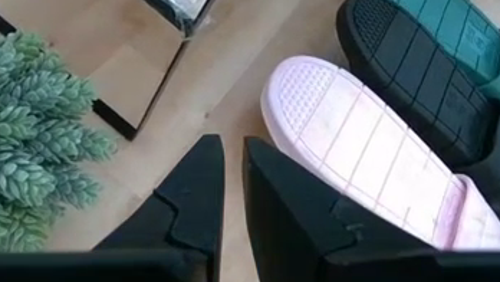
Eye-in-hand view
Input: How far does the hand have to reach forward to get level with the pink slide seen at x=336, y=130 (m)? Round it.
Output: about 0.22 meters
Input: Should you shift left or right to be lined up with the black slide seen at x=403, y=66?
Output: right
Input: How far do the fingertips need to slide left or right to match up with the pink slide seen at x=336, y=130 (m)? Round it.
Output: right by 0.10 meters
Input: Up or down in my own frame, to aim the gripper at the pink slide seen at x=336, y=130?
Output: down
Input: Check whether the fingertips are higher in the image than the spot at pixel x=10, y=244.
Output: yes
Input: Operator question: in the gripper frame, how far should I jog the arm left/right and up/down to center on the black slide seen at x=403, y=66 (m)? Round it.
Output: right by 0.17 meters, down by 0.07 meters
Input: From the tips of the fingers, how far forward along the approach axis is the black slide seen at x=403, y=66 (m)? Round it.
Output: about 0.28 meters
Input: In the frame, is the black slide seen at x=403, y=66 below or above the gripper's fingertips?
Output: above
